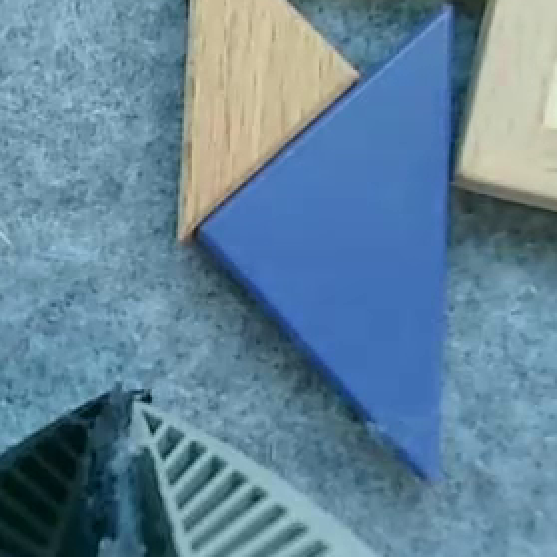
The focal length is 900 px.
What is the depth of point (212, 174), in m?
0.126
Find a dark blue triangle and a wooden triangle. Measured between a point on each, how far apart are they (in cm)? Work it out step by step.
Dark blue triangle: at (332, 236), depth ≈ 12.4 cm
Wooden triangle: at (262, 72), depth ≈ 12.7 cm
Difference in the image plane ≈ 2.5 cm
Depth difference = 12.7 − 12.4 = 0.3 cm
Straight-line distance = √(difference in the image plane² + depth difference²) = √(2.5² + 0.3²) = 2.5 cm
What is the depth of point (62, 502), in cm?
10.8
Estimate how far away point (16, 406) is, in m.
0.135
